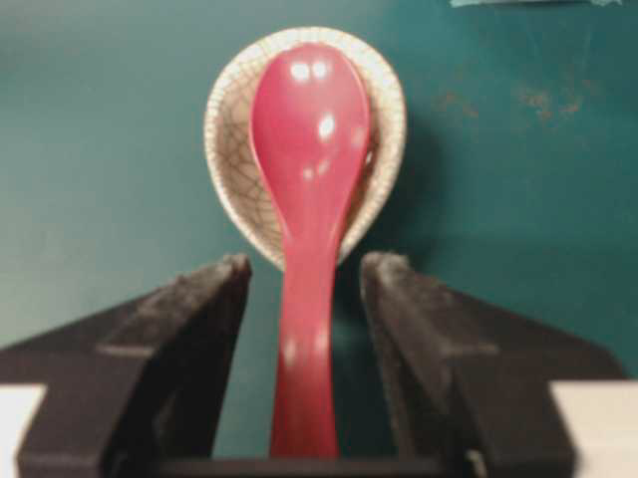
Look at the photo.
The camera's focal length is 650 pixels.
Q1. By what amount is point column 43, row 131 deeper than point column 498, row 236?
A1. Something like 3.6 centimetres.

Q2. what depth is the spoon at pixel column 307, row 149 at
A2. Approximately 20.1 centimetres.

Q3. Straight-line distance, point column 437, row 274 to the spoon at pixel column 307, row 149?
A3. roughly 5.6 centimetres

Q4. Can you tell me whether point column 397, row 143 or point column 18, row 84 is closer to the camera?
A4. The closer one is point column 397, row 143.

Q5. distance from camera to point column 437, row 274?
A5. 20.2 centimetres.

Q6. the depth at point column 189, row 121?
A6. 24.0 centimetres from the camera.

